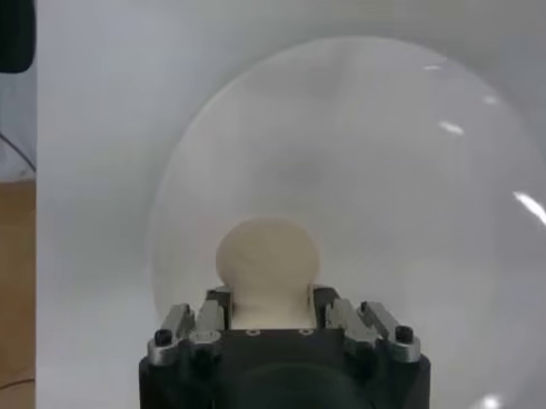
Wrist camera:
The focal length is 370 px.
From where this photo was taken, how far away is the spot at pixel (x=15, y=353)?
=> 97.2 centimetres
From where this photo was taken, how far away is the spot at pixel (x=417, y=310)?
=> 29.7 centimetres
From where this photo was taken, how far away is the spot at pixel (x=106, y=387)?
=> 26.5 centimetres
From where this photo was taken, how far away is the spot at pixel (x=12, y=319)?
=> 97.1 centimetres
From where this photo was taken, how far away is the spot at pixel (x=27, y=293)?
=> 97.7 centimetres
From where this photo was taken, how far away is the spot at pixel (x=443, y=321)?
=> 29.9 centimetres
